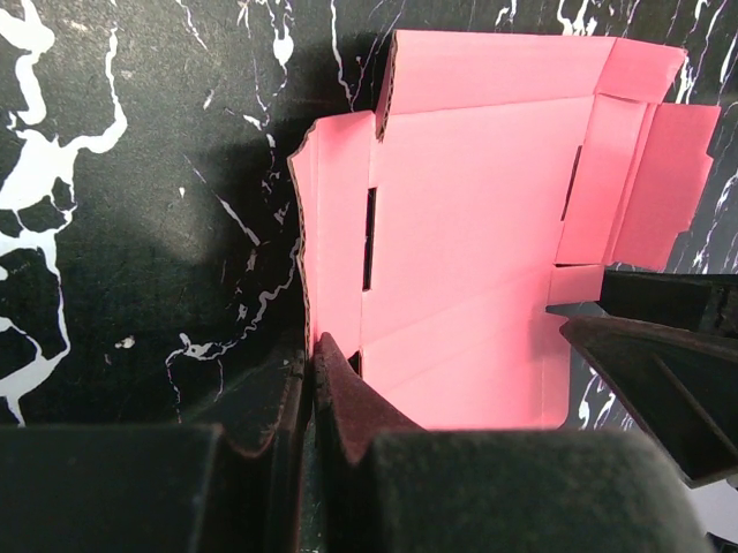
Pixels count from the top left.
When the spot at <373, 350> and the spot at <173, 310> are compared by distance to the camera, the closer is the spot at <173, 310>.
The real-world distance between the spot at <228, 257> and the spot at <473, 187> is approximately 9.7 cm.
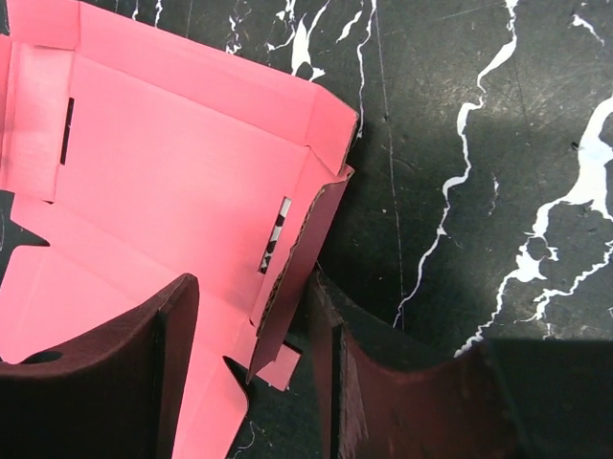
When the spot at <394, 311> and the spot at <11, 350> are compared by distance to the camera, the closer is the spot at <394, 311>.
The real-world distance between the spot at <470, 206> and the spot at <48, 109> is approximately 19.2 cm.
